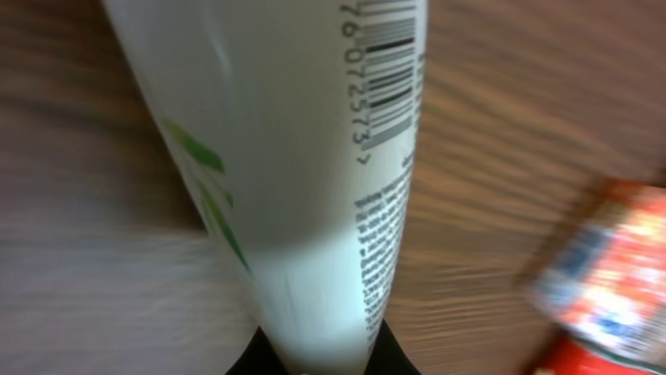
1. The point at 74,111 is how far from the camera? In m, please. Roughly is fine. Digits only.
0.08
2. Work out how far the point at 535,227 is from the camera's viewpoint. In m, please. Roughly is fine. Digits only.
0.16
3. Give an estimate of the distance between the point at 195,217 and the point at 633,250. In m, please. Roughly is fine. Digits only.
0.19
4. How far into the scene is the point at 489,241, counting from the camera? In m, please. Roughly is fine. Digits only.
0.15
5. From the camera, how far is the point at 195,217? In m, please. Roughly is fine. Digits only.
0.10
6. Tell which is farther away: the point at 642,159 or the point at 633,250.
point at 642,159
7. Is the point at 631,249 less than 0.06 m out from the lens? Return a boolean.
false
